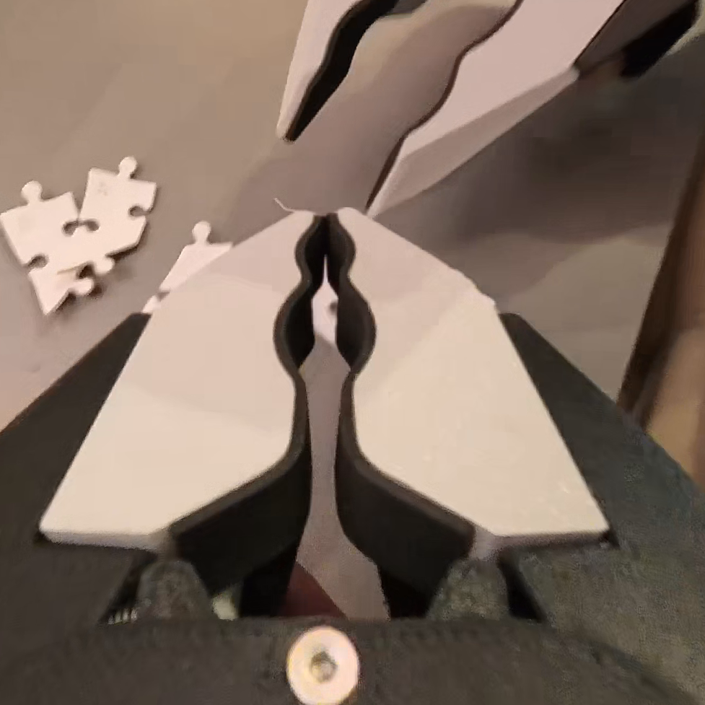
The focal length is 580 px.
I want to know how far point <96, 568> is from point <374, 485>. Use millimeters. No need to be exact. Spell it out.
thirty-one millimetres
Distance from point <63, 89> to point <564, 96>? Use millimeters. No need to be exact. Spell it out.
one hundred ninety-two millimetres
what is distance of point <564, 96> to the camera
Use millimeters. No need to be exact. Spell it out.
two hundred nineteen millimetres
Please compute the straight-line distance between point <704, 47> and point <212, 688>. Use millimeters. No need to be exact. Spell it out.
two hundred eighty-five millimetres
